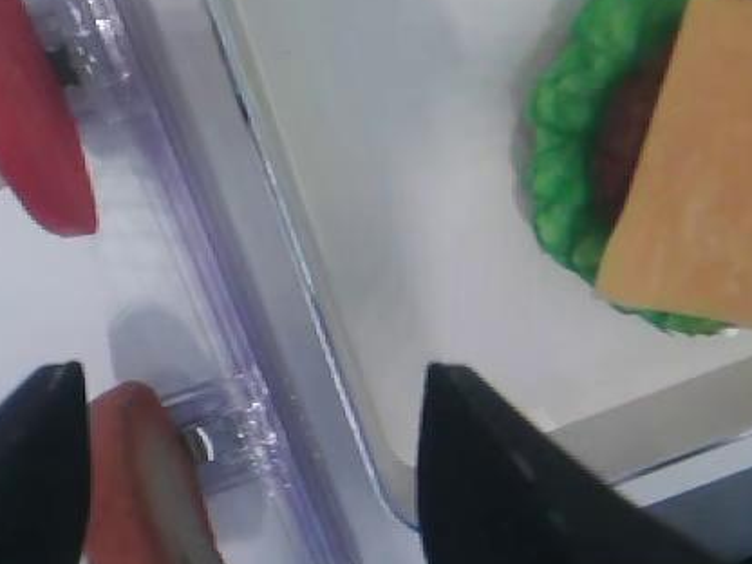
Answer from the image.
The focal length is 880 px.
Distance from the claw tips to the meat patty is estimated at 169 millimeters.
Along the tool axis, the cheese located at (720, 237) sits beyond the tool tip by 112 millimeters.
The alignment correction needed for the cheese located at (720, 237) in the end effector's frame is 124 millimeters to the right and 27 millimeters down.
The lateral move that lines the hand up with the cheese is 124 millimeters to the right.
